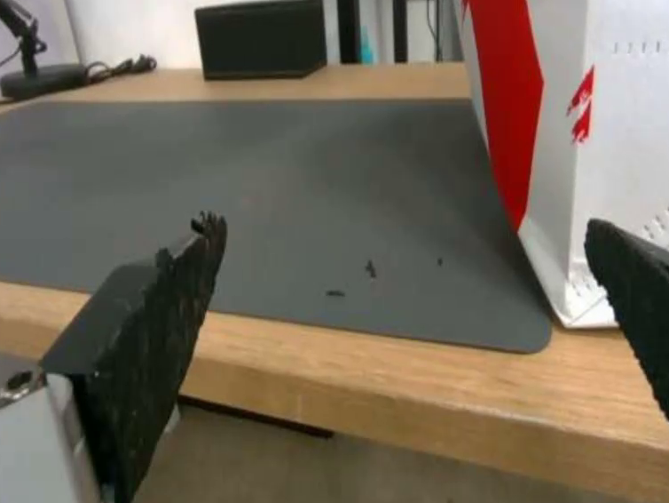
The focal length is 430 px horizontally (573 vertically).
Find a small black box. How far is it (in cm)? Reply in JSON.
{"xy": [268, 39], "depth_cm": 75.1}
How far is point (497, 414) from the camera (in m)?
0.200
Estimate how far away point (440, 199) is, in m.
0.355
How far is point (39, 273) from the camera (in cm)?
31.5
